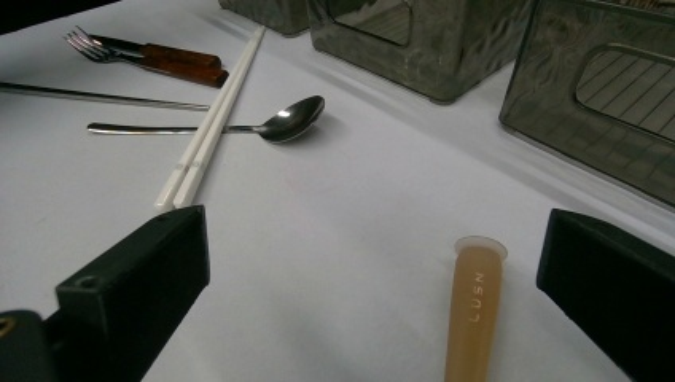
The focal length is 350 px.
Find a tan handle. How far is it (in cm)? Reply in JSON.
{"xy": [475, 314], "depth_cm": 12.4}
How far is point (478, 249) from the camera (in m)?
0.14
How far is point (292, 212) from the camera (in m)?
0.18
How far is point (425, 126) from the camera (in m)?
0.22
